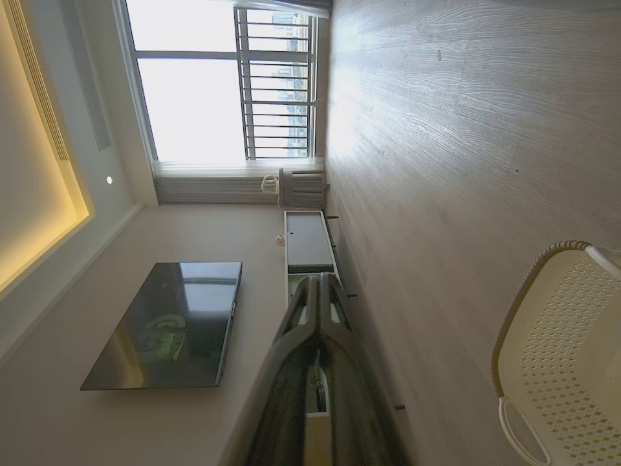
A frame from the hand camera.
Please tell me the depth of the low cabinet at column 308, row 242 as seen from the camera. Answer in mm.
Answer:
It's 2363mm away.
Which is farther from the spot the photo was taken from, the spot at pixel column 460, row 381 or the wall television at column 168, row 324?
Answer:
The wall television at column 168, row 324 sits farther back.
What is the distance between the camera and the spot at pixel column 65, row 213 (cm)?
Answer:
I'd estimate 305.0cm.
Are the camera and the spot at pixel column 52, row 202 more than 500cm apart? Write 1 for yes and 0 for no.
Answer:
0
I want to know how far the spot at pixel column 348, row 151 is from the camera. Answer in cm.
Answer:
I'd say 243.6cm.
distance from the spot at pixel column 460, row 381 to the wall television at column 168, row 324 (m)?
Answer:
About 1.887m, straight-line.
